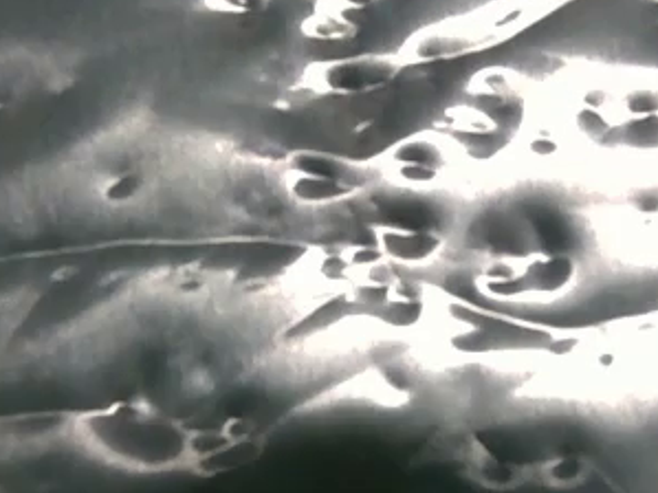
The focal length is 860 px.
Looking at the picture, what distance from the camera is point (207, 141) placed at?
0.204 feet

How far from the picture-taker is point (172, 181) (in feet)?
0.203

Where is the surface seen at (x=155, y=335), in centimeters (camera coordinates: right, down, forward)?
(-1.1, 0.6, 5.8)

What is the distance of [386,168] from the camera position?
6.0cm

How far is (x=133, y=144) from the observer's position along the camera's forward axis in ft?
0.208

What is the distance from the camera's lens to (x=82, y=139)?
0.064 m

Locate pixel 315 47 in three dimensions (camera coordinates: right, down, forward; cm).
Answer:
(-0.1, -1.4, 6.2)

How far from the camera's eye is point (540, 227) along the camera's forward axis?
5.9 centimetres

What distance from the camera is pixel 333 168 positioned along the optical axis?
6.0cm

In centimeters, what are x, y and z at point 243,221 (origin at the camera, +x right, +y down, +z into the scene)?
(-0.6, -0.2, 6.1)

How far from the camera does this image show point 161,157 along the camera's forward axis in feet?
0.205

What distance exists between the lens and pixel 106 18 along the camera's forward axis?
66 millimetres
